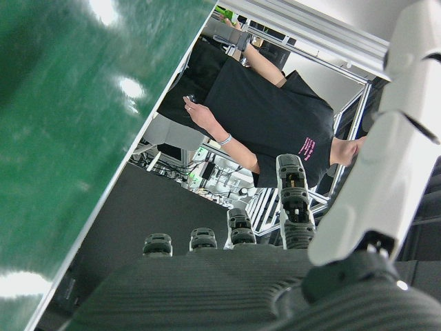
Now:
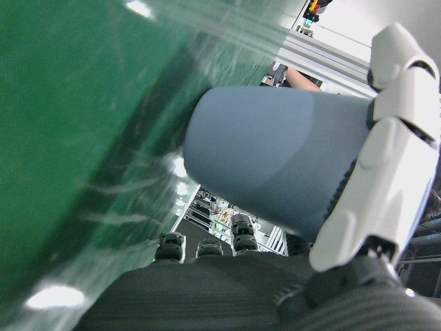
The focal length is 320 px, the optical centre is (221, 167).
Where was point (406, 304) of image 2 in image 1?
on the gripper
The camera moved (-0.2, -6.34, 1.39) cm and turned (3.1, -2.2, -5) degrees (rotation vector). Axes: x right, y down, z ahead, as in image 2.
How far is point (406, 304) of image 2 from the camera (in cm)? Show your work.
In image 1: it moves with the camera, so can't triangulate
Estimated depth ≈ 5.9 cm
